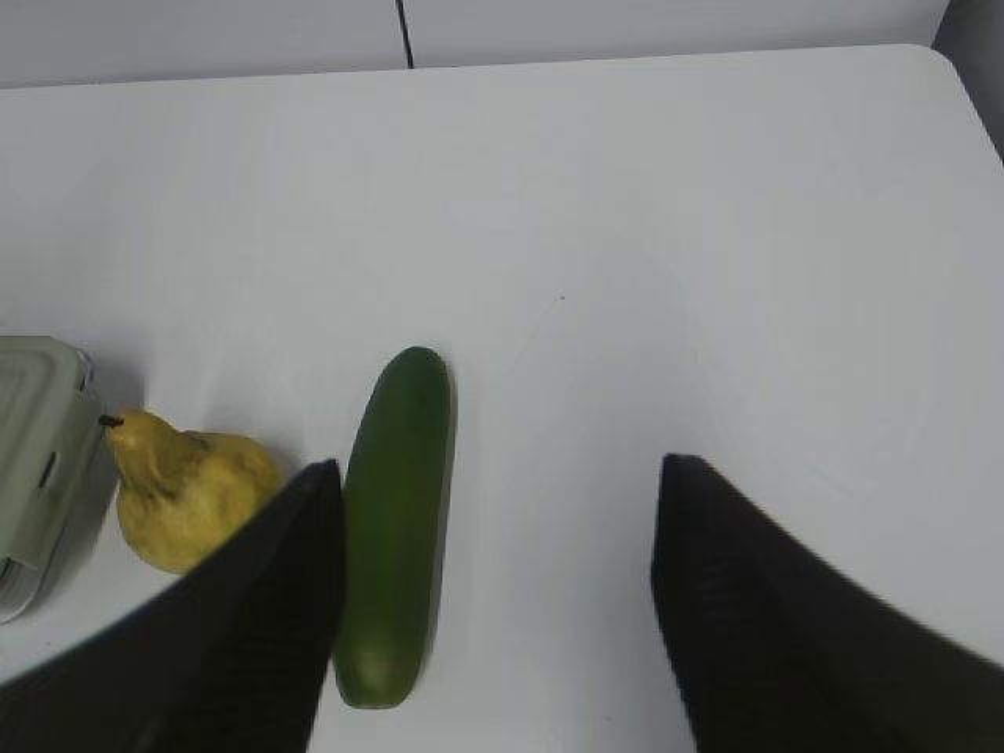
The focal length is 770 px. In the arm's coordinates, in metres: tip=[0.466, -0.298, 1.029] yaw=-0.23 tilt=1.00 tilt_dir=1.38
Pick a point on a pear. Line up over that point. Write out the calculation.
Pear: pixel (181, 494)
Going straight down, the gripper lands at: (521, 721)
Gap right in the image: about -0.142 m
Gap up in the image: about 0.086 m
Image right, in the arm's axes = (cos(yaw), sin(yaw)) = (cos(-0.23), sin(-0.23)) = (0.974, -0.228)
Image up, in the arm's axes = (-sin(yaw), cos(yaw)) = (0.228, 0.974)
Move = gap right * image right + gap up * image up = -0.142 * (0.974, -0.228) + 0.086 * (0.228, 0.974) = (-0.119, 0.116) m
New position = tip + move = (0.466, -0.298) + (-0.119, 0.116) = (0.347, -0.182) m
Distance to move = sqrt((-0.119)^2 + 0.116^2) = 0.166 m
Lined up before moving (within 0.02 m)? 0.166 >= 0.02, so no
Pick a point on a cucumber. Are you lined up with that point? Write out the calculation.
Cucumber: pixel (394, 526)
Going straight down, the gripper lands at: (521, 721)
Gap right in the image: about -0.052 m
Gap up in the image: about 0.074 m
Image right, in the arm's axes = (cos(yaw), sin(yaw)) = (cos(-0.23), sin(-0.23)) = (0.974, -0.228)
Image up, in the arm's axes = (-sin(yaw), cos(yaw)) = (0.228, 0.974)
Move = gap right * image right + gap up * image up = -0.052 * (0.974, -0.228) + 0.074 * (0.228, 0.974) = (-0.034, 0.084) m
New position = tip + move = (0.466, -0.298) + (-0.034, 0.084) = (0.432, -0.214) m
Distance to move = sqrt((-0.034)^2 + 0.084^2) = 0.091 m
Lined up (within 0.02 m)? 0.091 >= 0.02, so no
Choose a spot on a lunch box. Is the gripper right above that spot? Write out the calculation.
Lunch box: pixel (32, 472)
Going straight down, the gripper lands at: (521, 721)
Gap right in the image: about -0.216 m
Gap up in the image: about 0.101 m
Image right, in the arm's axes = (cos(yaw), sin(yaw)) = (cos(-0.23), sin(-0.23)) = (0.974, -0.228)
Image up, in the arm's axes = (-sin(yaw), cos(yaw)) = (0.228, 0.974)
Move = gap right * image right + gap up * image up = -0.216 * (0.974, -0.228) + 0.101 * (0.228, 0.974) = (-0.187, 0.148) m
New position = tip + move = (0.466, -0.298) + (-0.187, 0.148) = (0.279, -0.150) m
Distance to move = sqrt((-0.187)^2 + 0.148^2) = 0.238 m
Lined up (within 0.02 m)? 0.238 >= 0.02, so no
